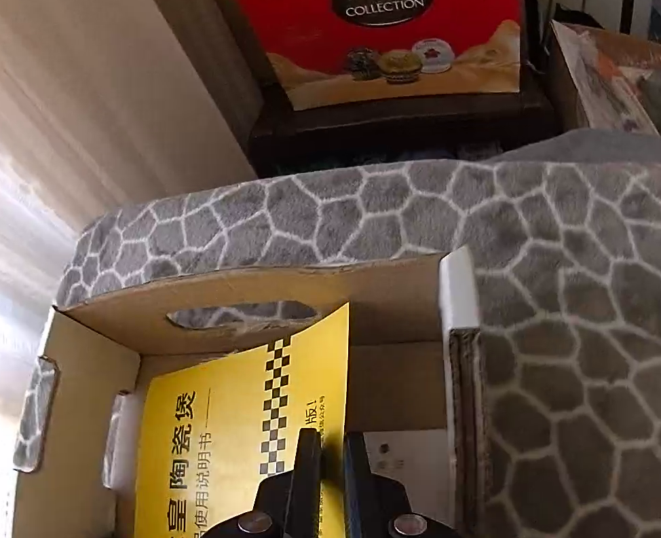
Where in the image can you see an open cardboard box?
(258,290)

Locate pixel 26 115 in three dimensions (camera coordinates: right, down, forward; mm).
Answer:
(-232, -130, 245)

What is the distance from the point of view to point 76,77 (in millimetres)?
328

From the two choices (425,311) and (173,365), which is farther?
(173,365)

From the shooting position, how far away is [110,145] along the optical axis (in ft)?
1.22

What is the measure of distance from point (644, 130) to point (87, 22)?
642 millimetres

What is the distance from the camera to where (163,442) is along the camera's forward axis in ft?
0.56

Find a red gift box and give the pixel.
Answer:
[380, 18]

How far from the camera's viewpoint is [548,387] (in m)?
0.15

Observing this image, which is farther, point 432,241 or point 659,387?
point 432,241

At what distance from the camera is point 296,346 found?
153mm

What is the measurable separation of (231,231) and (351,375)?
0.378 feet

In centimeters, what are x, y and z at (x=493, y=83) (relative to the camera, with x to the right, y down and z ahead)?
(21.9, -26.1, 50.4)

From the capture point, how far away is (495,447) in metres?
0.14

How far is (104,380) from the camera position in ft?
0.60

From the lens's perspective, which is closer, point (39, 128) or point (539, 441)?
point (539, 441)

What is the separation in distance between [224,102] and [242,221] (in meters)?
0.39

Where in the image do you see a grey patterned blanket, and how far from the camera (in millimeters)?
[577,290], 165 millimeters

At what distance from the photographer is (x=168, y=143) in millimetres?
458

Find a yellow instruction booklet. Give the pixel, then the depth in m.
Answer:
[217, 426], 0.160 m

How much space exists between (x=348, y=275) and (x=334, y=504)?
0.236 ft
